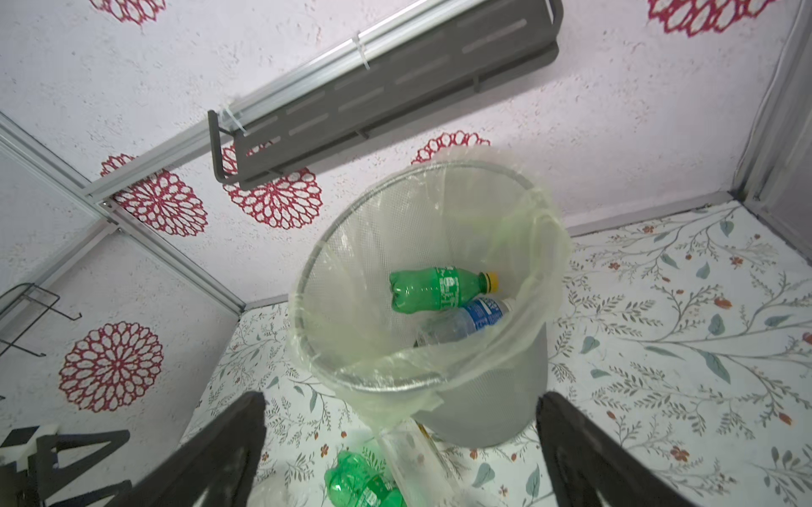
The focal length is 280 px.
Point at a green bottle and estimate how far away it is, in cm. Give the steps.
Position in the image: (435, 287)
Edge pixels: (392, 293), (498, 282)
Apparent size = √((498 - 392)² + (293 - 282)²) = 107 px
Actual size ≈ 16.2 cm
Distance from the camera = focal length × actual size / apparent size = 280 × 16.2 / 107 = 42.4 cm
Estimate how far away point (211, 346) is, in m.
0.800
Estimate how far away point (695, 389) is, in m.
0.339
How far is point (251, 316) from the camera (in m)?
0.801
